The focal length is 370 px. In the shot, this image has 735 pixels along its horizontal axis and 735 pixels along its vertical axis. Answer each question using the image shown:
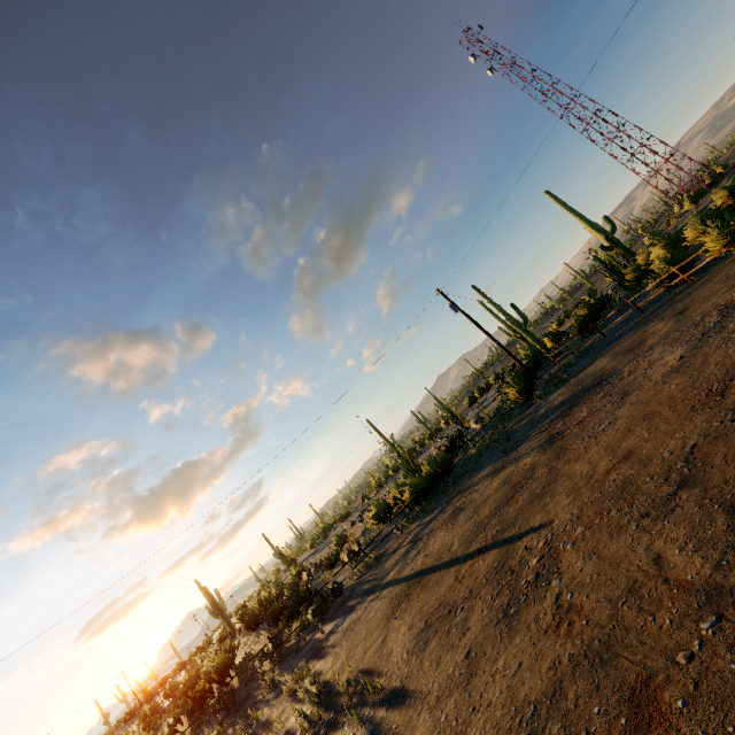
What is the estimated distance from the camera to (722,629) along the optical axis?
3006mm

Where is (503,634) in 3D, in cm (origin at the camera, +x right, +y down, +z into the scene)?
(196, 384, 529)

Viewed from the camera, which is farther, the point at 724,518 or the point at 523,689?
the point at 523,689

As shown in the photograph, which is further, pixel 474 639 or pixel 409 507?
pixel 409 507

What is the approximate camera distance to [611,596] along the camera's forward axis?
4242mm

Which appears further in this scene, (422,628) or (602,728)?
(422,628)

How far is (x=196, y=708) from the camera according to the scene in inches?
746

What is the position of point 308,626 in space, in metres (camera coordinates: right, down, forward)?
(-2.73, 11.97, 16.98)

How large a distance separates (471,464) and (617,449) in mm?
10611

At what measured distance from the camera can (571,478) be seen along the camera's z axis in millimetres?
7855

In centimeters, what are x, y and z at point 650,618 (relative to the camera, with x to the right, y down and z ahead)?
(278, 247, 362)

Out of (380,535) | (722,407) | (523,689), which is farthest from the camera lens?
(380,535)

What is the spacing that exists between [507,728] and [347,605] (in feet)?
39.3

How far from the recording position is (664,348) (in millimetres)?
10117

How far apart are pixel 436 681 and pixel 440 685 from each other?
163 mm

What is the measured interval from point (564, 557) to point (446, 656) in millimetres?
2526

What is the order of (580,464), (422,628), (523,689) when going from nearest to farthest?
(523,689) < (422,628) < (580,464)

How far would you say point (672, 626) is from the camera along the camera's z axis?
3.36 m

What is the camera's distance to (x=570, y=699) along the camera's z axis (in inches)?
141

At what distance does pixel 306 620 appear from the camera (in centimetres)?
1697

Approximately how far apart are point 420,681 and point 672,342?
10.2 m

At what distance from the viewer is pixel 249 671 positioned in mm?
17391

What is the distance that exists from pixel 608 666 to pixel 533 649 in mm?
1187
